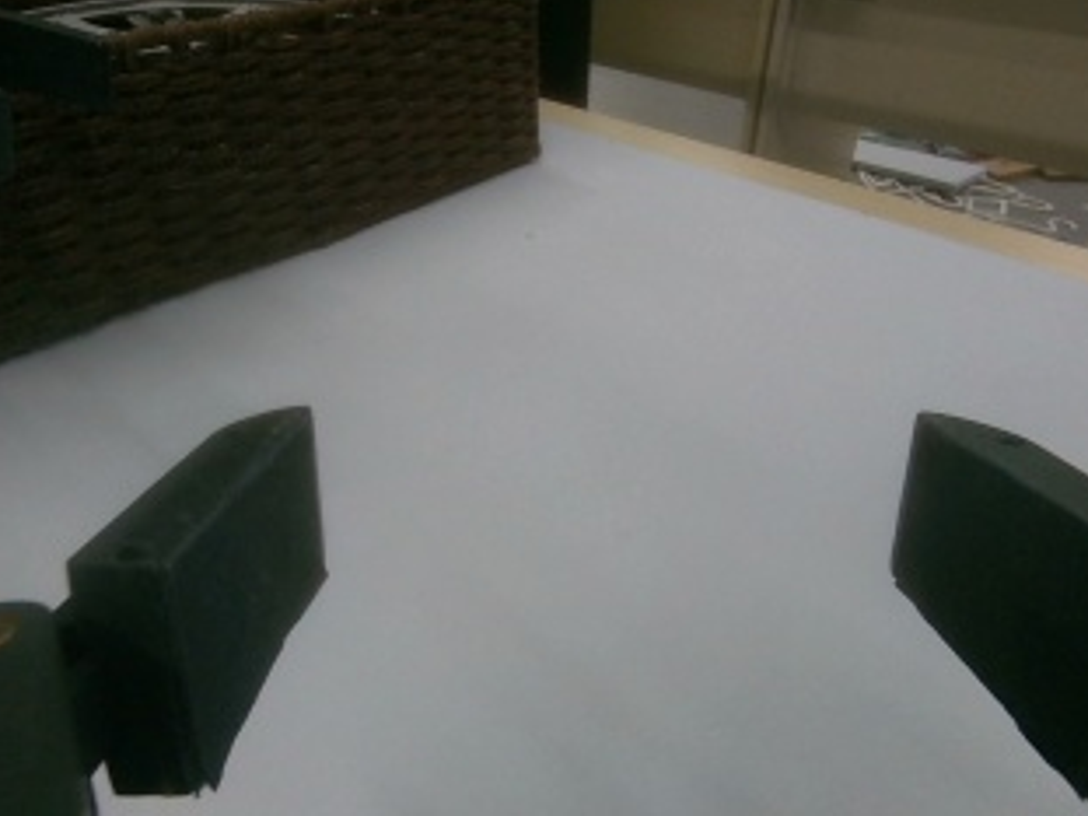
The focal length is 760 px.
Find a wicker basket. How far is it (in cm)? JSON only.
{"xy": [309, 113], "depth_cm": 39.3}
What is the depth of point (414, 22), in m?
0.42
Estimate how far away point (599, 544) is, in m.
0.25
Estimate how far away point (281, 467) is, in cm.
8.7
